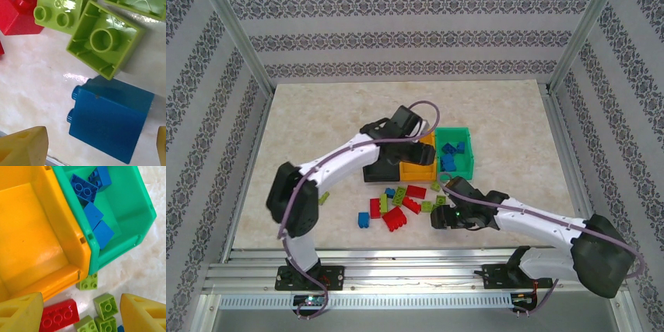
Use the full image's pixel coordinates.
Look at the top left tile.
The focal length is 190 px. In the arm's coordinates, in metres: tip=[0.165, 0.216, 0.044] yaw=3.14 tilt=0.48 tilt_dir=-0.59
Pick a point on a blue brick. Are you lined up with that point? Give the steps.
Blue brick: pixel (108, 117)
Where the gripper would land: (106, 130)
Offset right in the image ≈ 0.002 m
Offset up in the image ≈ 0.008 m
Image right, in the arm's axes = (cos(yaw), sin(yaw)) = (cos(3.14), sin(3.14)) = (-1.000, 0.002)
Image up, in the arm's axes = (-sin(yaw), cos(yaw)) = (-0.002, -1.000)
Move = offset right * image right + offset up * image up = 0.002 * (-1.000, 0.002) + 0.008 * (-0.002, -1.000) = (-0.002, -0.008) m
Target = tip + move = (0.165, 0.216) + (-0.002, -0.008) = (0.163, 0.208) m
Length of the move = sqrt((-0.002)^2 + (-0.008)^2) = 0.008 m
Lined up (within 0.02 m)? 0.008 < 0.02, so yes
